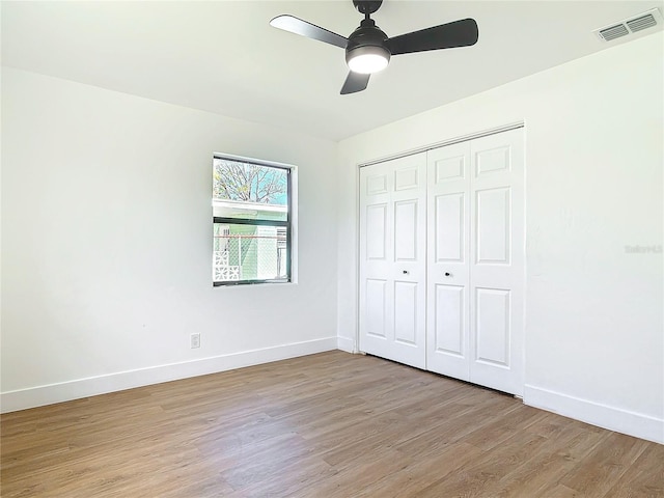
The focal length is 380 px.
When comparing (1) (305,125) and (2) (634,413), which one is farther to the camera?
(1) (305,125)

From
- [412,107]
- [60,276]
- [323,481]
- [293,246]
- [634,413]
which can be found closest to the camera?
[323,481]

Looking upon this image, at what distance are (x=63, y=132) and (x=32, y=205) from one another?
0.61 metres

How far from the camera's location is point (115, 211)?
3.11 meters

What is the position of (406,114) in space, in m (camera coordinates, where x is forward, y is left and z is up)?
(3.63, -0.71, 1.29)

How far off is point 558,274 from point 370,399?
165 cm

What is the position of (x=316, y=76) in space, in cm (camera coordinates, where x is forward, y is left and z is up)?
(281, 11, 128)

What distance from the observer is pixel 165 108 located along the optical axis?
10.9 ft

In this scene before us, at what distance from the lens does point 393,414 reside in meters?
2.66

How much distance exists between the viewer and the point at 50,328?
9.32ft

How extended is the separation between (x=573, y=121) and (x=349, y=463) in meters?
2.62

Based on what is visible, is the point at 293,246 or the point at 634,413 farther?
the point at 293,246

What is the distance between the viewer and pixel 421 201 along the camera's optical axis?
3.64 m

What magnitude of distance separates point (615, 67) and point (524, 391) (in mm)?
2291

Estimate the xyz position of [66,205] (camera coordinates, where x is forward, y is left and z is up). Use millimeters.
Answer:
(2914, 2038, 331)

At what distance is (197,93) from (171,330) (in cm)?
204

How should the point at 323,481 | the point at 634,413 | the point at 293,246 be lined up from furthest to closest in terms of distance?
the point at 293,246
the point at 634,413
the point at 323,481

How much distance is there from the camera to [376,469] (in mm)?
1973

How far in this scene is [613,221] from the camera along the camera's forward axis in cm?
242

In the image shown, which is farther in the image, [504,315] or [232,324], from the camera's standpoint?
[232,324]

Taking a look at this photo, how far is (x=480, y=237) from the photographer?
10.4ft

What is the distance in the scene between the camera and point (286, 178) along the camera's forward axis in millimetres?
4234

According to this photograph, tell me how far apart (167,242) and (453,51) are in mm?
2708
